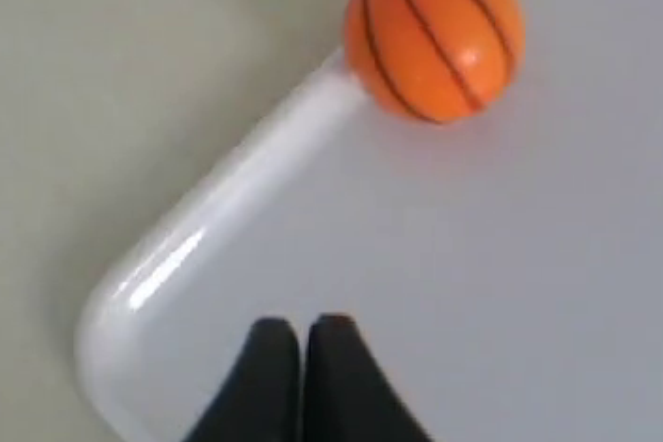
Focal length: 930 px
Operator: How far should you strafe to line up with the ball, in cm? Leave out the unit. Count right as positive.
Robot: 4.0
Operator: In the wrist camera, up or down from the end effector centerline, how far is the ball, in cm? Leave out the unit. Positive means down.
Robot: -0.3
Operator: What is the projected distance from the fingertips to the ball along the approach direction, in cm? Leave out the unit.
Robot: 17.2
